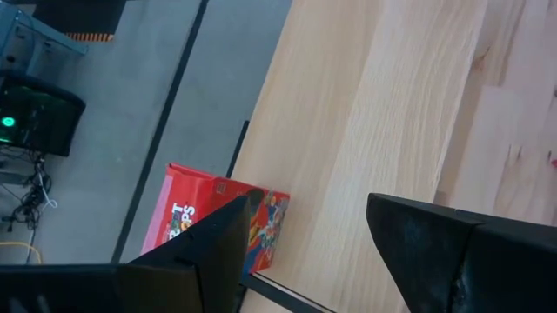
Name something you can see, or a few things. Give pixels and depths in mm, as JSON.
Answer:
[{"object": "red box", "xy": [202, 195], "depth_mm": 174}]

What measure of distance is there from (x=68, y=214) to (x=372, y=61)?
2417mm

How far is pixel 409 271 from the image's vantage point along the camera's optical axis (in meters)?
0.078

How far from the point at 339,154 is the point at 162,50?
2061 millimetres

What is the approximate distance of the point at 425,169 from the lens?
9.38 inches

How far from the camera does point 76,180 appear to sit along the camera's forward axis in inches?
80.59

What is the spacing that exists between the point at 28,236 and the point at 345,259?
2791 mm

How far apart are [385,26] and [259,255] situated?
25.2 centimetres

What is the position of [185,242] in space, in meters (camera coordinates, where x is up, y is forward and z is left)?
(-0.020, 0.067, 0.023)

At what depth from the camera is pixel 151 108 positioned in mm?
1881

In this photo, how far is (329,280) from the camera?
25.0 cm

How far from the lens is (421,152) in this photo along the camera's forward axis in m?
0.242

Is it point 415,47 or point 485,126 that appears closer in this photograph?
point 415,47

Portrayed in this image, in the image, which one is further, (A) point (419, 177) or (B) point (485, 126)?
(B) point (485, 126)

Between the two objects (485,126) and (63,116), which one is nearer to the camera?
(485,126)

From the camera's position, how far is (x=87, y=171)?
201.8cm

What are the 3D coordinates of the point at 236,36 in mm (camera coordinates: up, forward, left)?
(748, 1714, 275)

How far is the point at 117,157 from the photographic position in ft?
6.279
